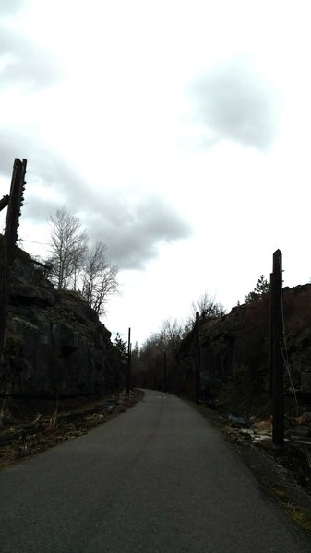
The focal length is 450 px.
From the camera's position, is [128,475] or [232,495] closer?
[232,495]

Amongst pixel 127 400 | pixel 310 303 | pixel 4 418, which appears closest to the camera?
pixel 4 418

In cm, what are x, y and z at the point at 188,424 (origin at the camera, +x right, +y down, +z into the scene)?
(139, 621, 1880)

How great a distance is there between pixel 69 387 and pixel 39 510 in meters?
22.8

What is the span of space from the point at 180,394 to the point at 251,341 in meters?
32.3

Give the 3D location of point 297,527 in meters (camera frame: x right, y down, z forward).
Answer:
(1.76, 3.11, 5.54)

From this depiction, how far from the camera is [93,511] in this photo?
19.5 feet

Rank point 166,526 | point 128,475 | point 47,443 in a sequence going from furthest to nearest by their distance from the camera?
point 47,443 → point 128,475 → point 166,526

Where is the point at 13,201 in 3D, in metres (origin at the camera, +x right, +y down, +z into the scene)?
(-4.10, -2.17, 12.92)

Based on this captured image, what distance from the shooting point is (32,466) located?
896 centimetres

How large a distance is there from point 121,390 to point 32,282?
36.7 m

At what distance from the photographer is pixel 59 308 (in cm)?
3117

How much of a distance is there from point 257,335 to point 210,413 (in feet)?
30.5

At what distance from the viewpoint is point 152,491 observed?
7156mm

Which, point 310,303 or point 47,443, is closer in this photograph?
point 47,443

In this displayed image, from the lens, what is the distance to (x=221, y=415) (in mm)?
28422

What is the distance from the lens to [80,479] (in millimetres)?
7867

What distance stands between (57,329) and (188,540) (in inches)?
895

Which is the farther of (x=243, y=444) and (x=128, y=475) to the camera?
(x=243, y=444)

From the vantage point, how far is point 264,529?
5.38m

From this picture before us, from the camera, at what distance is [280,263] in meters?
14.4

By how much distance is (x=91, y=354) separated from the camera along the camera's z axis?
35.3m

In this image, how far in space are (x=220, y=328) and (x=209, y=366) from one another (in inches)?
172
